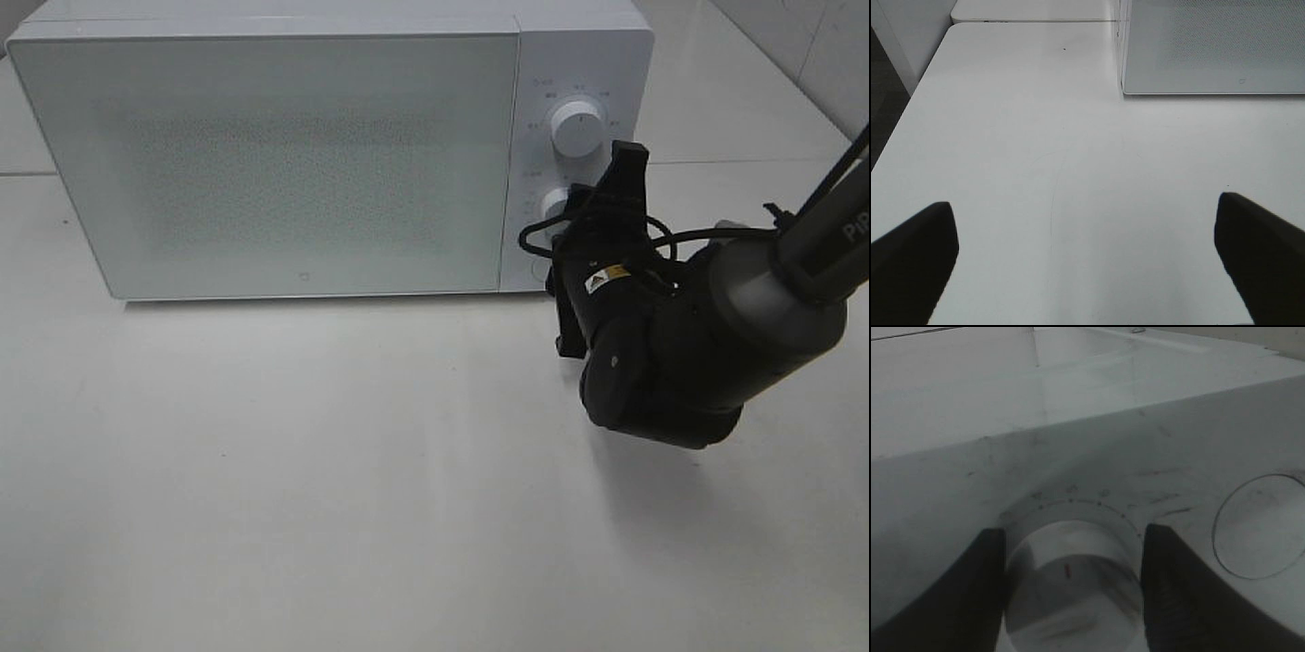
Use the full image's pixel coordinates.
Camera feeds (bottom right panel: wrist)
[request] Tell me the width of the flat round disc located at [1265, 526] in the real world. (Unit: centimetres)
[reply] about 3.5 cm
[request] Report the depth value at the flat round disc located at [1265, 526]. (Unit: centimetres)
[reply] about 14.3 cm
